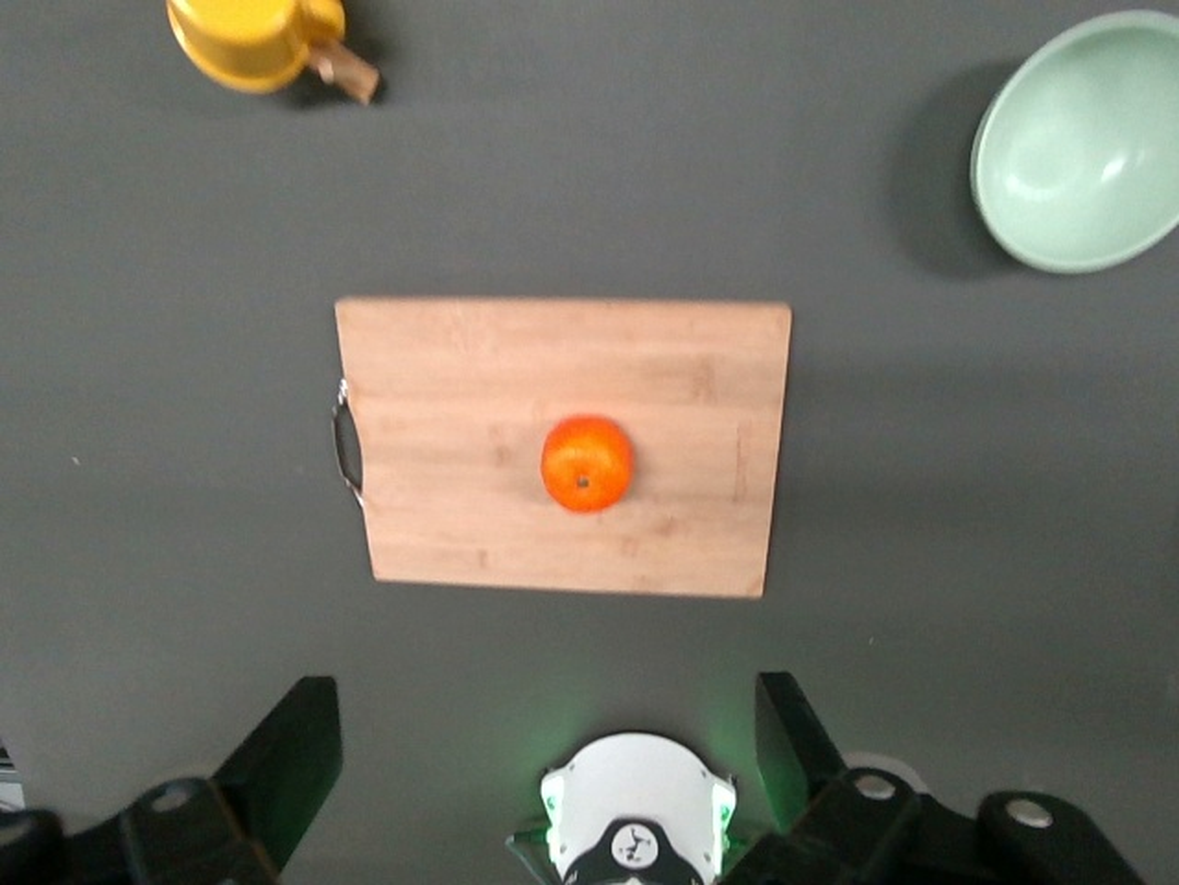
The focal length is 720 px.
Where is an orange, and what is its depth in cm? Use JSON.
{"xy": [586, 460], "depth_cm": 49.6}
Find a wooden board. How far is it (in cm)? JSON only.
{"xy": [461, 382], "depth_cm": 54.1}
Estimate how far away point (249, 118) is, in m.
0.491
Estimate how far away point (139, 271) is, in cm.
53.8
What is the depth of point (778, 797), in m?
0.132
